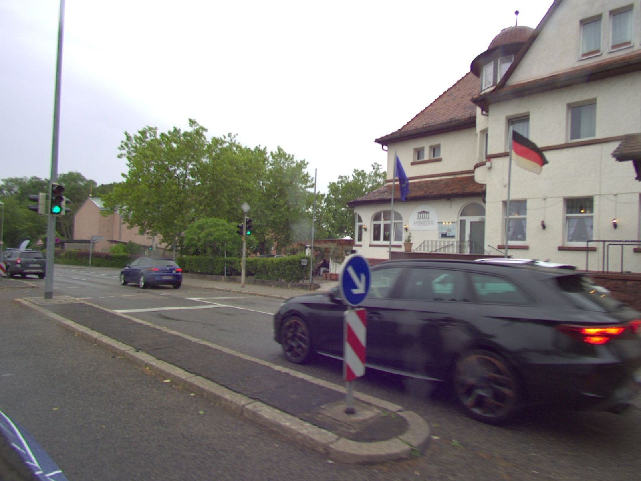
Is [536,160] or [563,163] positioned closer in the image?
[536,160]

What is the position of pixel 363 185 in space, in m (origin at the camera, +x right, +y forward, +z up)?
(6.01, 55.90, 7.48)

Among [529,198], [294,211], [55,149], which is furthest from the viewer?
[294,211]

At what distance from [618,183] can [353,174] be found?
45274mm

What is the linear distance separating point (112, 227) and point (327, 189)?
45390mm

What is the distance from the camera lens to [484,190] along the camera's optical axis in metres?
16.9

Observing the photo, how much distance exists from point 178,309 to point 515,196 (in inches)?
523

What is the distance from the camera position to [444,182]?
20.6 metres

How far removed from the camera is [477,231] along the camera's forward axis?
17.8 metres

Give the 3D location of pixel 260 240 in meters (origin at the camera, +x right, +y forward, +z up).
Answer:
(-5.04, 34.05, 0.02)

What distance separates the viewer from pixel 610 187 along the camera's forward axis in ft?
44.5

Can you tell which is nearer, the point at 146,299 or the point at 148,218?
the point at 146,299

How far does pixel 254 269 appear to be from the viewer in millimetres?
21324

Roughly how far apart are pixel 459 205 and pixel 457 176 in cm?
285

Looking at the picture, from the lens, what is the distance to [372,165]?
55.7 meters

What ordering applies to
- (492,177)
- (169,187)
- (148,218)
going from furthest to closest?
1. (148,218)
2. (169,187)
3. (492,177)

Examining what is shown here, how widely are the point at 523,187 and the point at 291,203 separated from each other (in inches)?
937

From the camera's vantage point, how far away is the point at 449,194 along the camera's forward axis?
18.3 metres

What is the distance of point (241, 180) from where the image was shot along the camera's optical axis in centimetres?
3095

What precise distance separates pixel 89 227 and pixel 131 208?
57.9 m

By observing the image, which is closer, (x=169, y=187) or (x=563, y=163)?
(x=563, y=163)

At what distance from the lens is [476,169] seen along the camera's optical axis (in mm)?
18691

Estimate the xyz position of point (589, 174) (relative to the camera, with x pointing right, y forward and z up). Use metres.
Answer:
(9.74, 14.02, 2.33)
